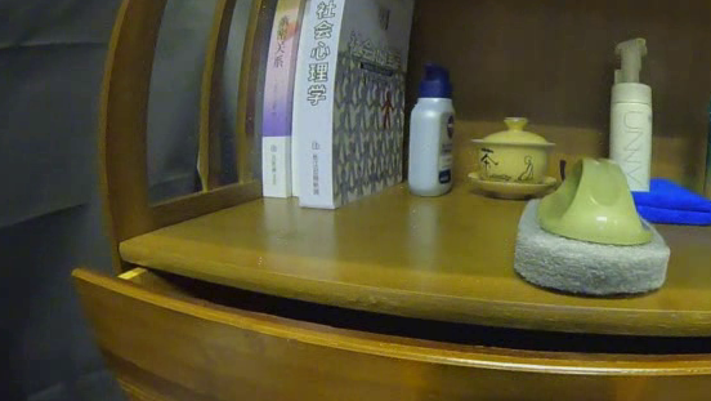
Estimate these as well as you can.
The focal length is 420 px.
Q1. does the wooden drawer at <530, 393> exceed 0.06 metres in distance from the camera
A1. Yep.

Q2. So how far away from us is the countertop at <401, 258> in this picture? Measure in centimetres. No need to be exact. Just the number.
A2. 21

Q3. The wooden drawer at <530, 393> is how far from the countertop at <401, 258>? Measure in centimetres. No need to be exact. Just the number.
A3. 11

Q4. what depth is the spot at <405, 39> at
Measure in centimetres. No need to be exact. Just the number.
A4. 44

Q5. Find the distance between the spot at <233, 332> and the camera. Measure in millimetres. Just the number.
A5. 158

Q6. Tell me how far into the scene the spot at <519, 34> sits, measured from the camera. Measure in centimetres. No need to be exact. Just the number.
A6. 44

